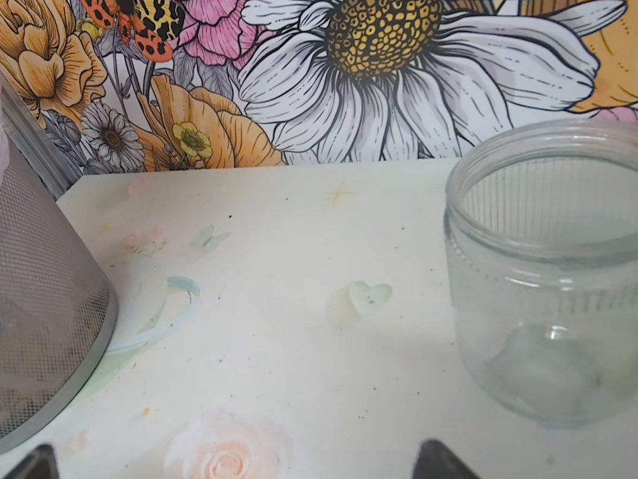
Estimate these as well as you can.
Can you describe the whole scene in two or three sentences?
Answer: A clear, empty jar stands on the right of a pale surface decorated with faded flowers and a small heart, and a grey mesh container is at the left. Behind them is a bold floral backdrop with a large white daisy-like flower and orange and pink blooms. Two dark, blurry tips show at the bottom edge, probably the gripper's fingers.
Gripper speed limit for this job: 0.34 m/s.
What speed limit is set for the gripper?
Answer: 0.34 m/s
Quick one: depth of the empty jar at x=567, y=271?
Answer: 15.9 cm
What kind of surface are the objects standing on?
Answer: A pale tabletop with faded floral decoration
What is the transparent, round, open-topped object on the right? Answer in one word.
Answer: Jar
